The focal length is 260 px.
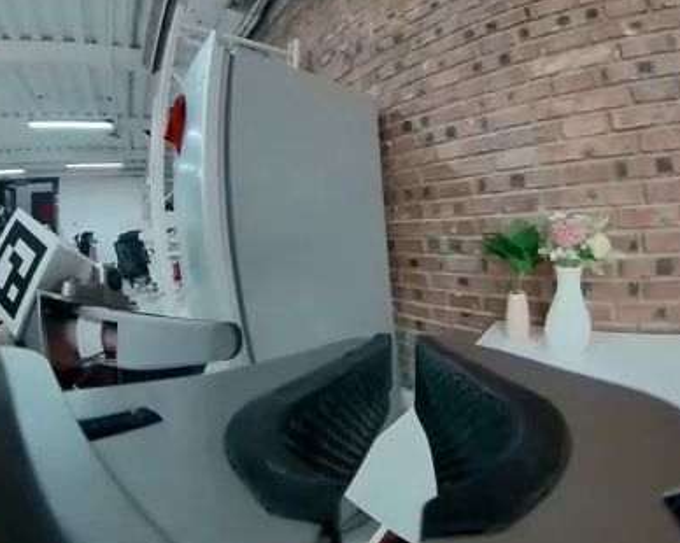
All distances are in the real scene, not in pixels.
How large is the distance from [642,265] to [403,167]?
0.766 metres

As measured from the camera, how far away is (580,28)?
0.301m

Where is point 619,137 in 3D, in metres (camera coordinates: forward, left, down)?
(0.339, -0.625, -0.276)

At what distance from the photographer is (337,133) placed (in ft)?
2.330

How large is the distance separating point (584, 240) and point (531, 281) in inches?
10.09

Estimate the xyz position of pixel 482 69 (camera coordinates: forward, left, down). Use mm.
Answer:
(537, -390, -570)

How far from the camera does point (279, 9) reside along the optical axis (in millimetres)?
1331

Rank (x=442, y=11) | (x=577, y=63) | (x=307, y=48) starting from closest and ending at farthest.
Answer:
1. (x=577, y=63)
2. (x=442, y=11)
3. (x=307, y=48)

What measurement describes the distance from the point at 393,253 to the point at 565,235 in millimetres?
621

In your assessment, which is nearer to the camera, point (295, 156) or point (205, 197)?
point (205, 197)

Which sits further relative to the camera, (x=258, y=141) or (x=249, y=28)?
(x=249, y=28)

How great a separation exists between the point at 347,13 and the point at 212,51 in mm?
874

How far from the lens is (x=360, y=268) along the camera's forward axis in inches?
32.66

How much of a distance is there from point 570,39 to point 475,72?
285 millimetres

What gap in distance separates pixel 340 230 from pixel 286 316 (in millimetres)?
276

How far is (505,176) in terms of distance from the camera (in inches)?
23.12

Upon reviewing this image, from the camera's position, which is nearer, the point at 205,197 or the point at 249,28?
the point at 205,197

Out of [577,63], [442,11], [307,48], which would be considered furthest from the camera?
[307,48]

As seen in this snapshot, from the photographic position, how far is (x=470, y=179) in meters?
0.670

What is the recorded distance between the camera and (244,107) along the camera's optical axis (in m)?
0.529

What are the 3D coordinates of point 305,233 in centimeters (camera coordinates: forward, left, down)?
(69.3, 8.9, -9.5)

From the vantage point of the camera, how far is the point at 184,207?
69.2 centimetres

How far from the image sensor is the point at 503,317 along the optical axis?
2.281 ft
